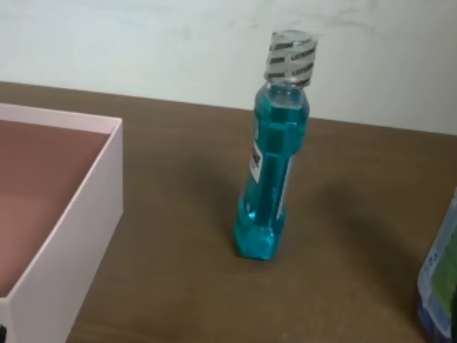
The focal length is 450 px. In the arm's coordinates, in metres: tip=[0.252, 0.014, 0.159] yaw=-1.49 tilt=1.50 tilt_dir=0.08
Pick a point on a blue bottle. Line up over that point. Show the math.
Blue bottle: pixel (280, 101)
Where the gripper would land: below the picture
Offset right in the picture ≈ 0.054 m
Offset up in the picture ≈ 0.213 m
Picture right, in the arm's axes = (cos(yaw), sin(yaw)) = (cos(-1.49), sin(-1.49)) = (0.081, -0.997)
Picture up, in the arm's axes = (-sin(yaw), cos(yaw)) = (0.997, 0.081)
Move = offset right * picture right + offset up * picture up = 0.054 * (0.081, -0.997) + 0.213 * (0.997, 0.081) = (0.217, -0.037) m
Target = tip + move = (0.252, 0.014) + (0.217, -0.037) = (0.469, -0.023) m
Length of the move = sqrt(0.217^2 + (-0.037)^2) = 0.220 m
Already lined up (within 0.02 m)? 0.220 >= 0.02, so no
